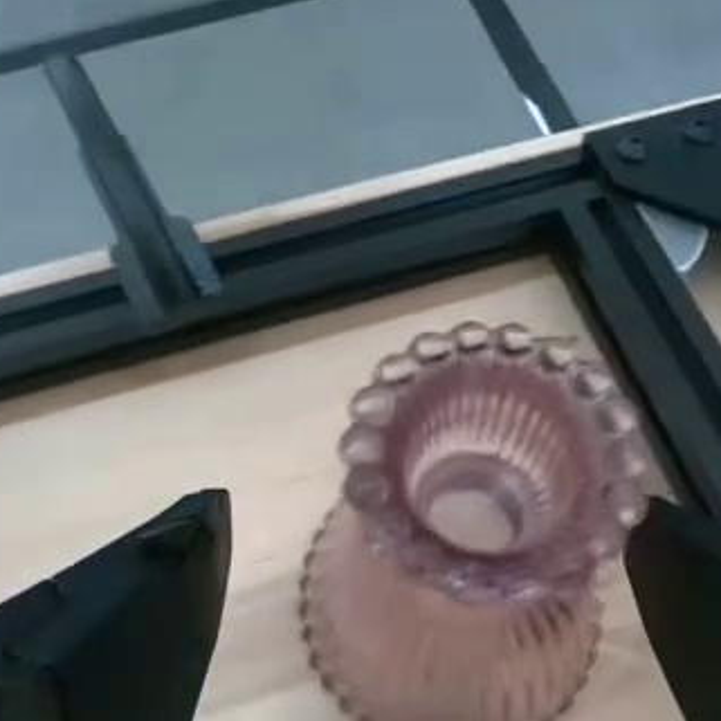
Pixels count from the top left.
lateral/vertical alignment correction for the ribbed dusty-pink holder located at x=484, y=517
Answer: Right: 0.7 cm and up: 0.1 cm
